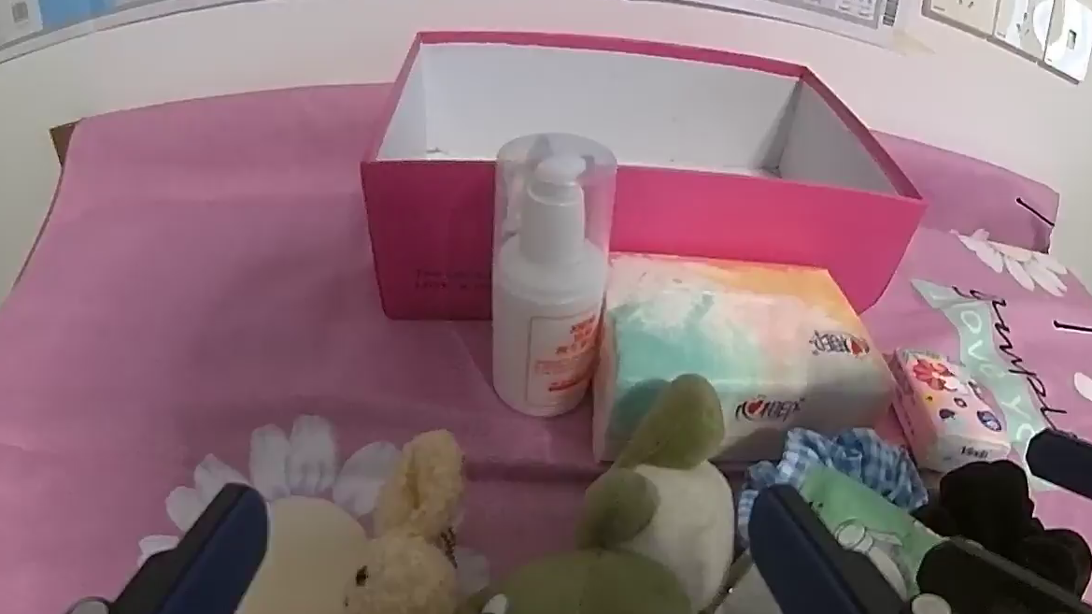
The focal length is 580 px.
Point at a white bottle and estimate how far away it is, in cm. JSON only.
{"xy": [546, 272], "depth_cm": 20.7}
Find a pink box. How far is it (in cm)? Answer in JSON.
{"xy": [739, 158], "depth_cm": 40.8}
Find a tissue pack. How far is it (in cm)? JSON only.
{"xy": [780, 344], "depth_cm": 20.8}
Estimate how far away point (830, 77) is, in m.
0.39
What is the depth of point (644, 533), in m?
0.15
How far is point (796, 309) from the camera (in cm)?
22.5
